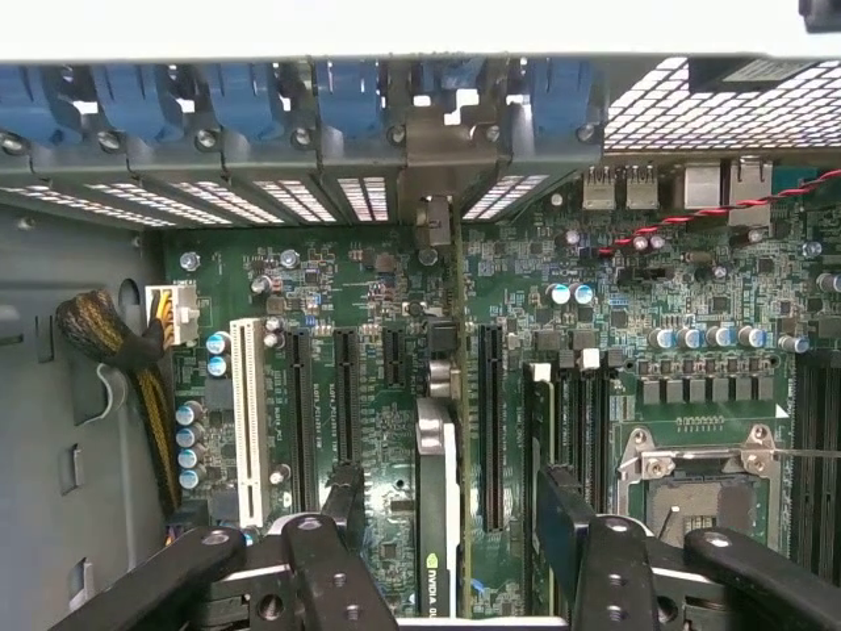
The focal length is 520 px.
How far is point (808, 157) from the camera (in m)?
0.196
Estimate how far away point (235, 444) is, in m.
0.211
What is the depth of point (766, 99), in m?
0.136
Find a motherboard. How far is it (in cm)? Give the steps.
Pixel: (635, 362)
Opposite edges: (179, 420), (794, 384)
Size in pixels = sqrt((794 - 179)^2 + (420 - 384)^2) = 616 px
Physical size: about 27.1 cm
Distance from the camera = focal length * physical size / size in pixels = 520 * 27.1 / 616 = 22.9 cm
